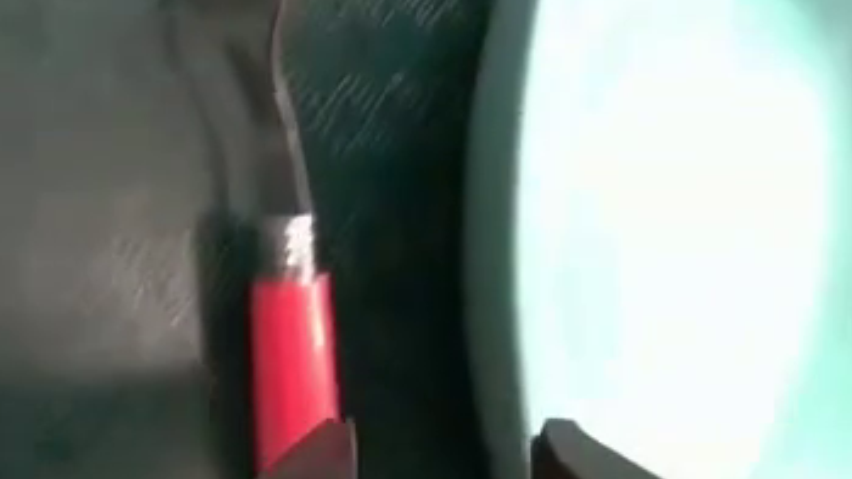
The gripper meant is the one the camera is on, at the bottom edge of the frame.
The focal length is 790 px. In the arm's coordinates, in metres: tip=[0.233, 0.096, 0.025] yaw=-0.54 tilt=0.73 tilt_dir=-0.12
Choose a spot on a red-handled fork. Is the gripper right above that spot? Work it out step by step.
Red-handled fork: at (293, 353)
Spot straight below the gripper: (302, 417)
Gap right in the image ≈ -0.008 m
Gap up in the image ≈ 0.013 m
Image right, in the arm's axes = (cos(yaw), sin(yaw)) = (cos(-0.54), sin(-0.54)) = (0.858, -0.514)
Image up, in the arm's axes = (-sin(yaw), cos(yaw)) = (0.514, 0.858)
Move = gap right * image right + gap up * image up = -0.008 * (0.858, -0.514) + 0.013 * (0.514, 0.858) = (0.000, 0.015) m
Goal = tip + move = (0.233, 0.096) + (0.000, 0.015) = (0.233, 0.111) m
Distance to move = sqrt(0.000^2 + 0.015^2) = 0.015 m
Lined up (within 0.02 m)? 0.015 < 0.02, so yes
